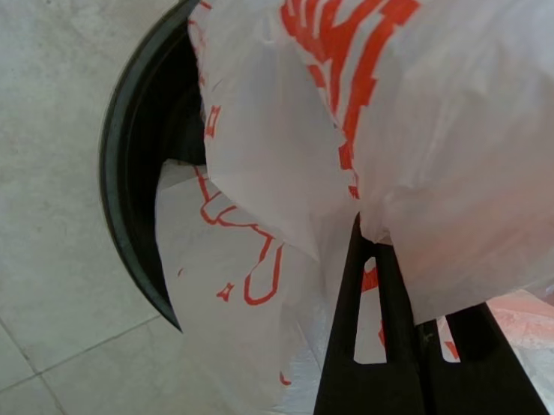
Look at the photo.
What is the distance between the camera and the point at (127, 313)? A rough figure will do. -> Approximately 562 mm.
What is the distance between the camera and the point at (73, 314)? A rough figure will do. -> Approximately 550 mm.
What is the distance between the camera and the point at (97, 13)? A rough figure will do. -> Approximately 515 mm.
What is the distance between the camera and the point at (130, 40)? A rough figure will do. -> Approximately 527 mm.
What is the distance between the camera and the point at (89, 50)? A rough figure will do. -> Approximately 519 mm.
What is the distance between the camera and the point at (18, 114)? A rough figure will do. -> Approximately 513 mm.
